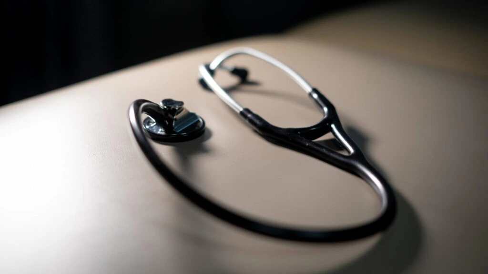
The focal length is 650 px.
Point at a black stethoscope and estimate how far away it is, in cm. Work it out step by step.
Location: (292, 139)
Opposite edges: (135, 102), (394, 203)
Apparent size = sqrt((394 - 135)^2 + (203 - 102)^2) = 278 px
Real size: about 19.4 cm
Depth = focal length * real size / apparent size = 650 * 19.4 / 278 = 45.4 cm
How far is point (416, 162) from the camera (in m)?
0.452
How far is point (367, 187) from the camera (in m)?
0.419
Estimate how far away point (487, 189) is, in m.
0.424
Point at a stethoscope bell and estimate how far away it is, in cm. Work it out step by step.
Location: (173, 122)
Opposite edges: (144, 120), (204, 125)
Apparent size = sqrt((204 - 144)^2 + (125 - 120)^2) = 60 px
Real size: about 4.4 cm
Depth = focal length * real size / apparent size = 650 * 4.4 / 60 = 47.7 cm
